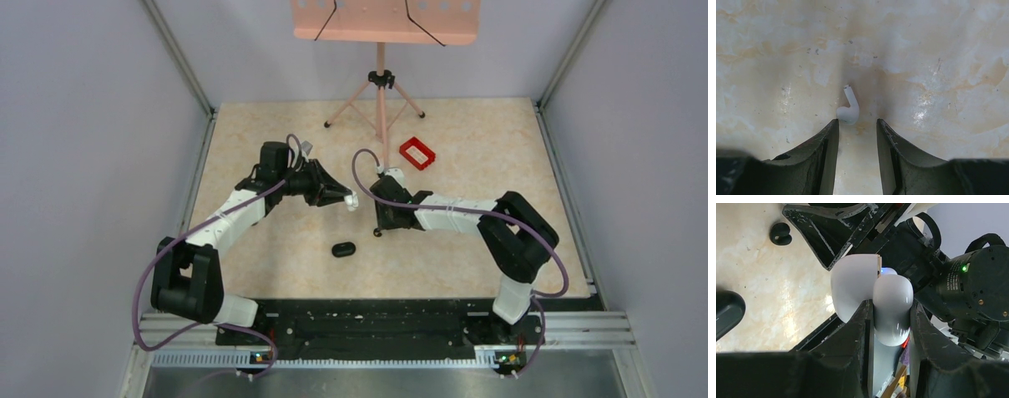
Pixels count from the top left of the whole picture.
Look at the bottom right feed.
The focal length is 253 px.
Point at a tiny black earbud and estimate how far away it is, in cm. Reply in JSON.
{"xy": [780, 233], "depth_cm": 26.7}
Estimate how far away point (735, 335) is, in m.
0.269
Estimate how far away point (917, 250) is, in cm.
24.3
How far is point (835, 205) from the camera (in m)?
0.274
